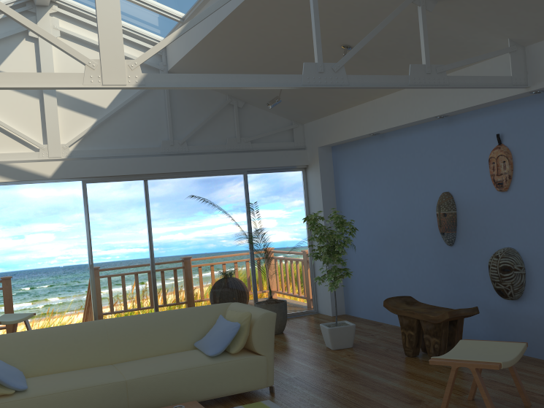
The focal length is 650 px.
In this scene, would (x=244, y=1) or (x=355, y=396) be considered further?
(x=244, y=1)

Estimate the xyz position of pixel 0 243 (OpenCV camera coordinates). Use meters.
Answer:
(-5.54, 0.81, 13.26)

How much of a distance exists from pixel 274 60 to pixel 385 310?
3135 mm

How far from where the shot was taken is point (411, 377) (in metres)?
5.19

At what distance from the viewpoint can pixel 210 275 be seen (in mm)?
8125

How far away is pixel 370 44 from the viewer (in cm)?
576

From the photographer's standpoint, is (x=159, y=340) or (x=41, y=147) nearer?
(x=159, y=340)

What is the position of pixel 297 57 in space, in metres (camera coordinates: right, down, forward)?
(0.26, -1.47, 6.49)

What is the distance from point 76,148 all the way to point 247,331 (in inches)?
146

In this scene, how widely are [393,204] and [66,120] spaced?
3885 millimetres

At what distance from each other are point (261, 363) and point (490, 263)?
2.22m

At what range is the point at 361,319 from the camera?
7979 millimetres

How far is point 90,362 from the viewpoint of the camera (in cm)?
509

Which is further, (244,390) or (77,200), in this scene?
(77,200)

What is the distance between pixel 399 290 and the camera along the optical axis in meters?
7.26

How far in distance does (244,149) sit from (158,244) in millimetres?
1651

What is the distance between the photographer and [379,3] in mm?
5010

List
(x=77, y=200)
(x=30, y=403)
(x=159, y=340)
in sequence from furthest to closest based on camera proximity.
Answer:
(x=77, y=200), (x=159, y=340), (x=30, y=403)

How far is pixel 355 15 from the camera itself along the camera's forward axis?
5310 millimetres

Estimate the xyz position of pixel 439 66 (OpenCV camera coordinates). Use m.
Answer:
(1.22, -1.01, 4.74)

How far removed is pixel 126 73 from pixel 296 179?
503 centimetres

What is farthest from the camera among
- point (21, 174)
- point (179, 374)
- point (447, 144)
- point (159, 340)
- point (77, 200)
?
point (77, 200)

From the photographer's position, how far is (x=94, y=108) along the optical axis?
768 cm
